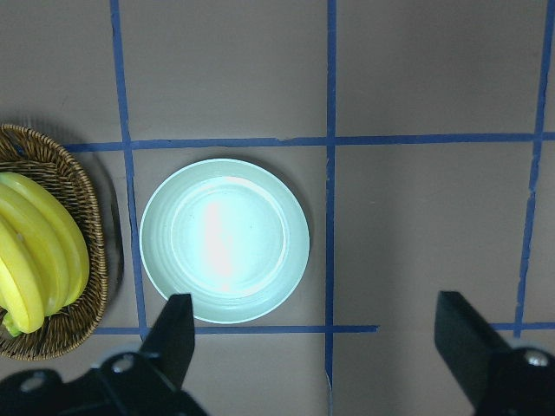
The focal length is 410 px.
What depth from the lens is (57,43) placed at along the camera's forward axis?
1.481 ft

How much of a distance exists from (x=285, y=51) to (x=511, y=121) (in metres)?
0.269

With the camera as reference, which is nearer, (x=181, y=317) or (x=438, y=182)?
(x=181, y=317)

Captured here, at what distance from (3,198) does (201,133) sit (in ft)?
0.696

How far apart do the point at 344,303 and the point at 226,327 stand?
0.153 metres

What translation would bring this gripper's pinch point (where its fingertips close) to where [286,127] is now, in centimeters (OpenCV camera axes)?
(-0.9, -12.9, 30.7)

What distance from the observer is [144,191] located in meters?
0.484

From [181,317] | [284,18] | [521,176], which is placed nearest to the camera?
[181,317]

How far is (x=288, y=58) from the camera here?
451 millimetres

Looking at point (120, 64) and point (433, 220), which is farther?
point (433, 220)

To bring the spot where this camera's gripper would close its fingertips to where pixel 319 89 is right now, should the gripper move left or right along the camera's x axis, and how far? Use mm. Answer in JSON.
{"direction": "right", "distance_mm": 28}

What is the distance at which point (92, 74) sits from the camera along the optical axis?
1.500 ft

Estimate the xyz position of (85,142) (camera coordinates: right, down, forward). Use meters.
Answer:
(-0.232, -0.075, 0.473)

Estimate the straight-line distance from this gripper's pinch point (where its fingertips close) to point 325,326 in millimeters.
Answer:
376

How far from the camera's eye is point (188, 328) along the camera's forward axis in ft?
0.451

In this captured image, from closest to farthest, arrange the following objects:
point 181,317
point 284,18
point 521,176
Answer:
point 181,317
point 284,18
point 521,176

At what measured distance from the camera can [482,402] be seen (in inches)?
3.24

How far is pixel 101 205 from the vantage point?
48.8 centimetres

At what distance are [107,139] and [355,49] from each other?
0.302m

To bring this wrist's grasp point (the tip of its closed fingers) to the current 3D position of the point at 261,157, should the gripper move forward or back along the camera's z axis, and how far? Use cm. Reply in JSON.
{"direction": "forward", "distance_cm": 31.4}

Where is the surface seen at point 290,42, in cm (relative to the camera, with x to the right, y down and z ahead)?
(0.7, -18.2, 44.8)

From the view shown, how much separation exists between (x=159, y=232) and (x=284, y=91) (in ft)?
0.723

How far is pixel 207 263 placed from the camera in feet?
1.617

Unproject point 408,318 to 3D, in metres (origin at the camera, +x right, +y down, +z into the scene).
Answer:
(0.157, 0.142, 0.513)

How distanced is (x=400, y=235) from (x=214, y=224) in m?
0.223

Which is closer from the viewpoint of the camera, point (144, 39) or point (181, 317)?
point (181, 317)

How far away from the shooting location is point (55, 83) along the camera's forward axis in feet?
1.510
